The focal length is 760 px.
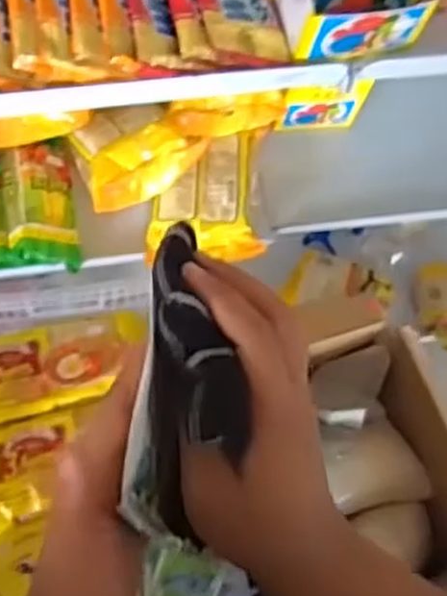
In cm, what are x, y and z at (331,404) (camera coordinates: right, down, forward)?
(12.1, 11.8, 90.6)

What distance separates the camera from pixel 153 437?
0.349 meters

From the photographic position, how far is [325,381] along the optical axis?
91.0 cm

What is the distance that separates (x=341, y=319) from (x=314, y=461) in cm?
74.8

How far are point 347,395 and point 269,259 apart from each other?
1.953 ft

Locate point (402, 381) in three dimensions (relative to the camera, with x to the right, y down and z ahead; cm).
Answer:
(19.6, 8.9, 88.1)

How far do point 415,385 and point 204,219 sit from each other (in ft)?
0.966

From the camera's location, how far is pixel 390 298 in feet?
4.549

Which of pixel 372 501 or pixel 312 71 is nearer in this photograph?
pixel 312 71

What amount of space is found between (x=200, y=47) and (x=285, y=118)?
42.1cm

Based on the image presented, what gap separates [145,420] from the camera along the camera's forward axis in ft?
1.099

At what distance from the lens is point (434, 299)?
4.483 feet

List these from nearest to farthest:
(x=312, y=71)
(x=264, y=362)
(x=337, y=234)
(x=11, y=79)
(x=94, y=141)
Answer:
(x=264, y=362), (x=11, y=79), (x=312, y=71), (x=94, y=141), (x=337, y=234)

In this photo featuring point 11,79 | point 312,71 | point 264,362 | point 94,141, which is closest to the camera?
point 264,362

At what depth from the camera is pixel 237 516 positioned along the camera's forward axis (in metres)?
0.346

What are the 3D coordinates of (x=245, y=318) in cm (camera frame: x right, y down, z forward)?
(0.9, 0.8, 34.0)

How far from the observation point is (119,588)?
0.322 meters

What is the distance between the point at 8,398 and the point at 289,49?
1.753 ft

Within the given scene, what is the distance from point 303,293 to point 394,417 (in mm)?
460

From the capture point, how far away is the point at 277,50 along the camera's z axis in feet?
2.093

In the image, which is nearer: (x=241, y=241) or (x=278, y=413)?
(x=278, y=413)

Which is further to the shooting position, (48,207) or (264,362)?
(48,207)

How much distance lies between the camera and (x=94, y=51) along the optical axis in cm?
58.4
